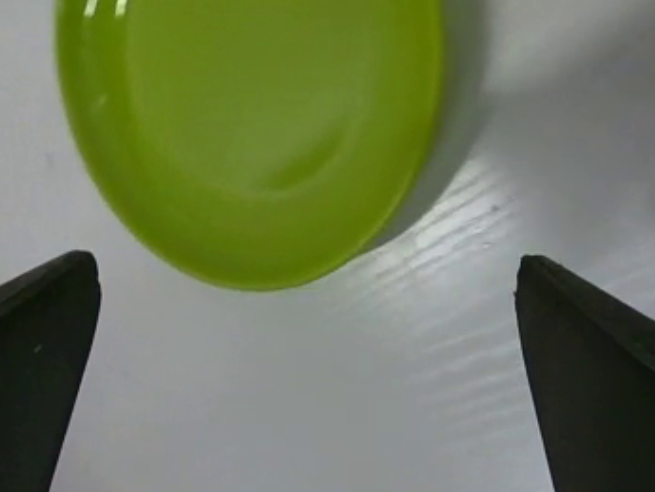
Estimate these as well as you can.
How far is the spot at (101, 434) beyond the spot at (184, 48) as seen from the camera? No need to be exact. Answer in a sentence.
Relative to the spot at (184, 48), the spot at (101, 434) is further back by 84 mm.
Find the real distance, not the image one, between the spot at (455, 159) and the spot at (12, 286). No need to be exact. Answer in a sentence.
The spot at (455, 159) and the spot at (12, 286) sit about 128 mm from each other.
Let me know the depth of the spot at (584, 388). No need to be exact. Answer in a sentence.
Measured from the camera, the spot at (584, 388) is 110 mm away.
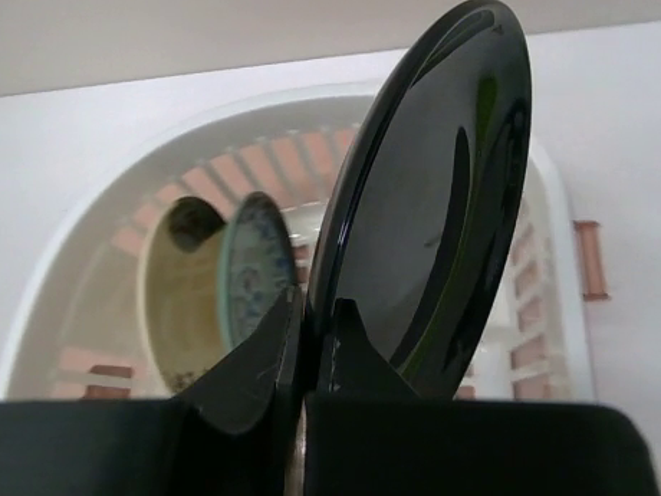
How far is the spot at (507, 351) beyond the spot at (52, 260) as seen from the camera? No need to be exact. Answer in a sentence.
Relative to the spot at (52, 260), the spot at (507, 351) is further back by 60 mm.
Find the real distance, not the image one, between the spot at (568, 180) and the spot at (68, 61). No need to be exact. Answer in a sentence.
The spot at (568, 180) and the spot at (68, 61) sit about 488 mm from each other.
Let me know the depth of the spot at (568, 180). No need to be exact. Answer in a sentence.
Measured from the camera, the spot at (568, 180) is 472 mm away.
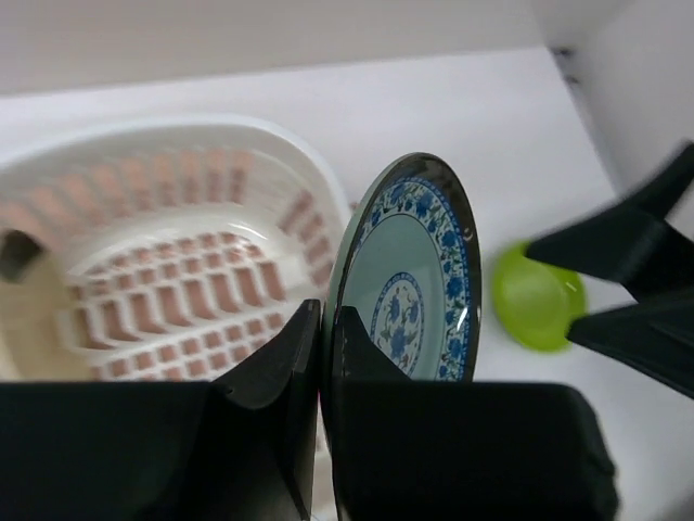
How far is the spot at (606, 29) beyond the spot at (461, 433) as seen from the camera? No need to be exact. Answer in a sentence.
Relative to the spot at (461, 433), the spot at (606, 29) is further back by 666 mm.
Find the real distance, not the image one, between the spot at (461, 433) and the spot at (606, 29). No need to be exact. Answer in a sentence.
The spot at (461, 433) and the spot at (606, 29) sit about 884 mm from each other.
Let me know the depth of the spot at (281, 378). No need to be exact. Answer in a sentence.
Measured from the camera, the spot at (281, 378) is 82 mm away.
